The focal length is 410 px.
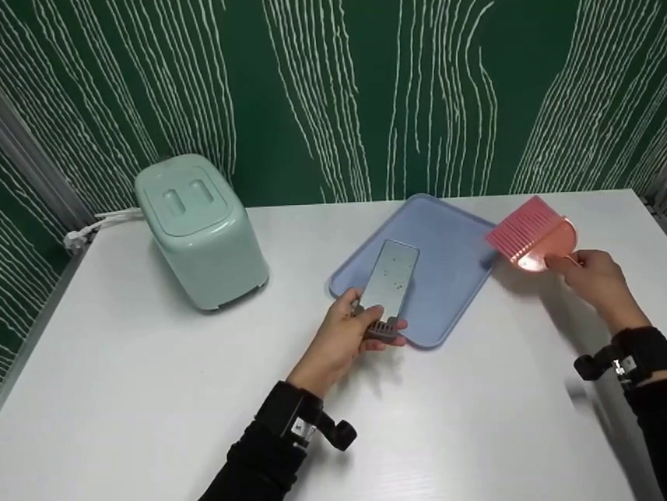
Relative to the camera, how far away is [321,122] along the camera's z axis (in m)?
0.71

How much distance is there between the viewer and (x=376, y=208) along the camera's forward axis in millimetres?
834

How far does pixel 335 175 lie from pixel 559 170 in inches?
17.87

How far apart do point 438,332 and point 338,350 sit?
0.20 metres

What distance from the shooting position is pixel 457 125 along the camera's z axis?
71.0 centimetres

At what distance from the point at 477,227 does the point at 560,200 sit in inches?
7.97

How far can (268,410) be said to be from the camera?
0.47m

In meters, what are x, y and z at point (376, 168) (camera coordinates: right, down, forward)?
(0.084, -0.157, 0.789)

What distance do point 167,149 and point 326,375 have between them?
51.3cm

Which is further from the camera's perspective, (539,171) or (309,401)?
(539,171)

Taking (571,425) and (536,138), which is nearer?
(571,425)

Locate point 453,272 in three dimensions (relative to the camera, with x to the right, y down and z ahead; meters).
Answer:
(0.209, 0.038, 0.698)

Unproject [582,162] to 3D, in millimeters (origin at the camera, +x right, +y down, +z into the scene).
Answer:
(497, -176, 772)

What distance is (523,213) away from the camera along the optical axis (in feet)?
2.16

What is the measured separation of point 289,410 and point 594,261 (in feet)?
1.49

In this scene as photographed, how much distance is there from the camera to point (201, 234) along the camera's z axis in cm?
61.1

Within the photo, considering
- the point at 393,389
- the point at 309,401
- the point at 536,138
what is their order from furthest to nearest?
the point at 536,138 → the point at 393,389 → the point at 309,401

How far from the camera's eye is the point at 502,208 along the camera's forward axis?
800 mm

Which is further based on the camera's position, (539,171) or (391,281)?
(539,171)

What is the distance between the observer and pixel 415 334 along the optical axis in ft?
2.05

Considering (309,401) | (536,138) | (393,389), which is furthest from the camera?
(536,138)

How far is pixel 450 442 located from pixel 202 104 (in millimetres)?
632

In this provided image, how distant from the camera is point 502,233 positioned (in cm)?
65.2
